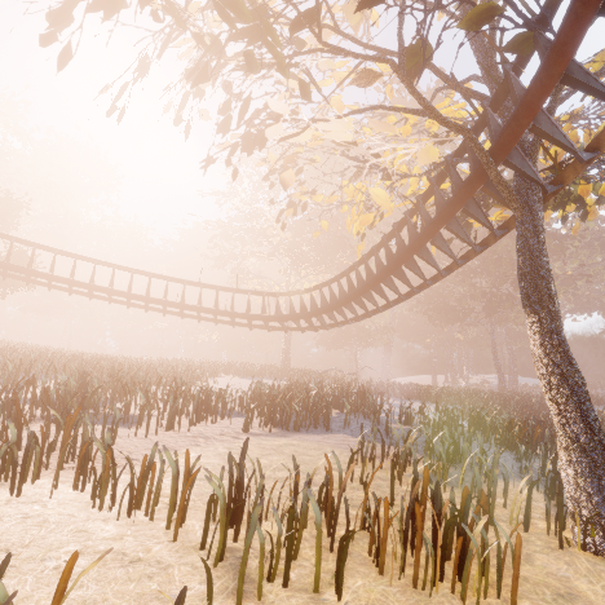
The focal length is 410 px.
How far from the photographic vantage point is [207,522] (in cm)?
510

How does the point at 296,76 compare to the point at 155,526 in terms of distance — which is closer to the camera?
the point at 155,526

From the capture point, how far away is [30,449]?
6793 mm

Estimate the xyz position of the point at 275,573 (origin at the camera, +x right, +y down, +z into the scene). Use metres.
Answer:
(-0.28, 3.04, 4.51)

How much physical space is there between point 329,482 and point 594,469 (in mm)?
4292

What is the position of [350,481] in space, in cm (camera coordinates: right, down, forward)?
(103, 373, 833)

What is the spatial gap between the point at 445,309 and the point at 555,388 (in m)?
41.1

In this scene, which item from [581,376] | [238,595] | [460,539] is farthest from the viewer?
[581,376]

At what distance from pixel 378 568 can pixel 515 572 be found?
1627 mm

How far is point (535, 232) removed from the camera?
24.4 feet

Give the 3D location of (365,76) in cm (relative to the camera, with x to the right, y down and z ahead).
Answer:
(107, -371, 699)

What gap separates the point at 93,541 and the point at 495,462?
6.99m

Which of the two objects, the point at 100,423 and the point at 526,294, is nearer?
the point at 526,294

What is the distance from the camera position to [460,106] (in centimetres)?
1327

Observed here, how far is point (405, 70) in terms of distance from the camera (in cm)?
644

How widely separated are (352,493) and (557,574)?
355 centimetres

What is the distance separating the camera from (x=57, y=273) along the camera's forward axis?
59731 mm

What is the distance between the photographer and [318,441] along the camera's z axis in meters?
11.7

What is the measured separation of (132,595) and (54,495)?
3.01 m

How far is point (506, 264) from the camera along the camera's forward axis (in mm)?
46327

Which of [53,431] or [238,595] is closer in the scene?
[238,595]

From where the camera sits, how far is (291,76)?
1018 centimetres

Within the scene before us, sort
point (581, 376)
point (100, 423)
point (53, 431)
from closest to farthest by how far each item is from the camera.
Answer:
point (581, 376) < point (53, 431) < point (100, 423)
